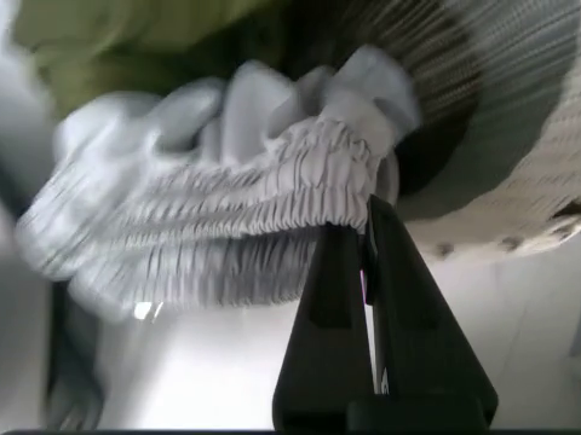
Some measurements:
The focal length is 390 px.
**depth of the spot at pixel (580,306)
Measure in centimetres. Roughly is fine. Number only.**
80

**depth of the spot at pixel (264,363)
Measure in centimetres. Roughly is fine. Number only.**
69

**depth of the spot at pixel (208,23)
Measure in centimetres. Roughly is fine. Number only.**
21

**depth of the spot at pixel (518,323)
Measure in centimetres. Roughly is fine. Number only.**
78

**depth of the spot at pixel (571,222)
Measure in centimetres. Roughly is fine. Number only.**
24

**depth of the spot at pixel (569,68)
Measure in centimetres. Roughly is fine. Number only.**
42

